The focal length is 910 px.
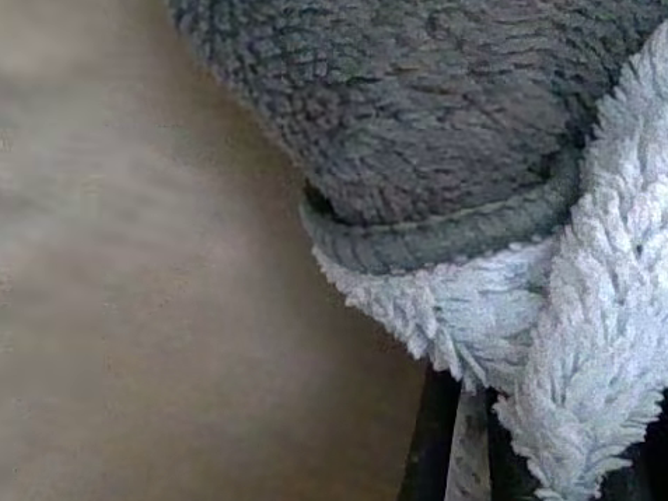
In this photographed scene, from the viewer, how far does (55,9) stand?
5.44 inches

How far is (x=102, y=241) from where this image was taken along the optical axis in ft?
0.444

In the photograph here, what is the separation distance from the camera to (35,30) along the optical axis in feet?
0.449

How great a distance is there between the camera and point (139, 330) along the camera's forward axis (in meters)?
0.135

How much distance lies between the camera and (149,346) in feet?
0.442
